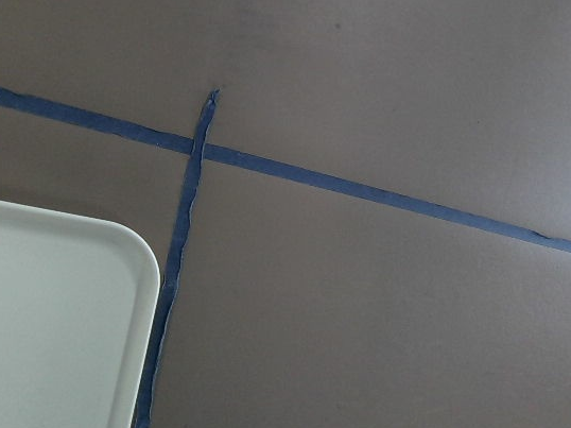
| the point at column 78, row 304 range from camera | 10.7 in |
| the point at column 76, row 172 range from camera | 10.9 in |
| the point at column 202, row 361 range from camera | 11.8 in |
